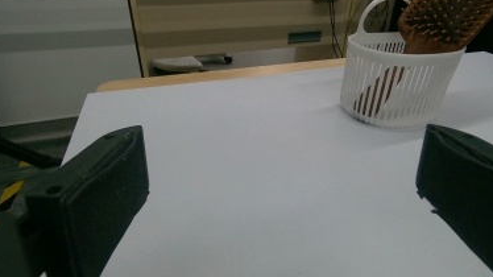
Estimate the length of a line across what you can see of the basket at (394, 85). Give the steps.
Physical span ~ 12.3 cm
Opposite edges: (348, 43), (446, 87)
Span in pixels = sqrt((446 - 348)**2 + (87 - 43)**2) = 107 px
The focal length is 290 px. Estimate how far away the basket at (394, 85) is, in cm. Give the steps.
Distance from the camera = focal length * physical span / span in pixels = 290 * 12.3 / 107 = 33.3 cm
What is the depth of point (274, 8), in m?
1.50
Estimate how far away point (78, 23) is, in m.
1.22
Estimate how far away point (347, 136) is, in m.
0.33
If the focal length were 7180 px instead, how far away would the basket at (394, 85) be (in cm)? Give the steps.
Distance from the camera = focal length * physical span / span in pixels = 7180 * 12.3 / 107 = 825.4 cm
